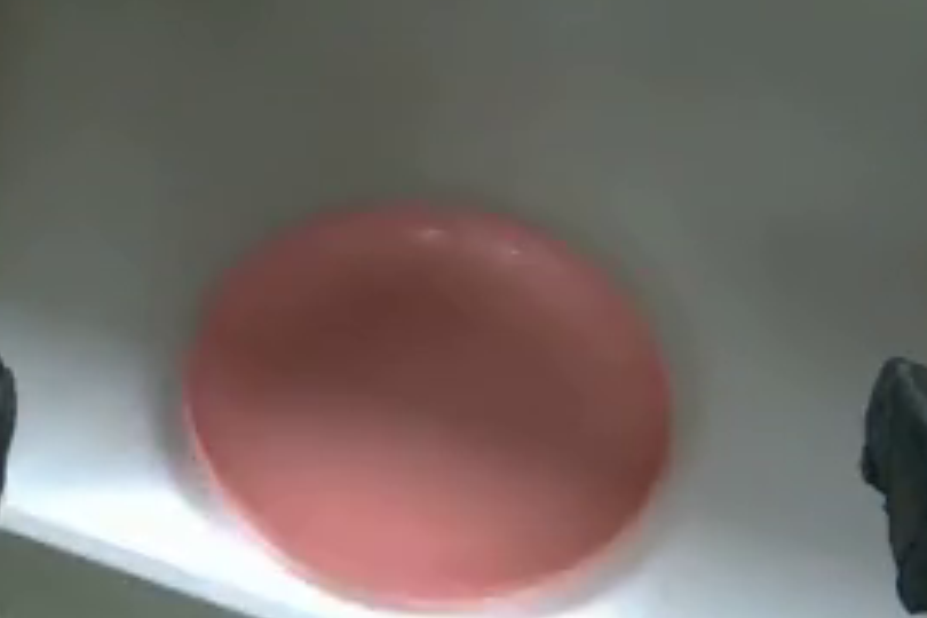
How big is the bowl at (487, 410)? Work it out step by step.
Real span ~ 15.9 cm
Endpoints: (183, 410), (671, 410)
Span in the image = 671 - 183 = 488 px
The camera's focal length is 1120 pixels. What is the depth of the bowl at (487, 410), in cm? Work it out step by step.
Distance = focal length * real span / span in the image = 1120 * 15.9 / 488 = 36.5 cm
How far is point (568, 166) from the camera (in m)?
0.46
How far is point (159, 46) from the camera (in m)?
0.50
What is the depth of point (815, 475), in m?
0.37
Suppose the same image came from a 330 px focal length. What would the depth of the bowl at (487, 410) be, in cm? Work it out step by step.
Distance = focal length * real span / span in the image = 330 * 15.9 / 488 = 10.8 cm
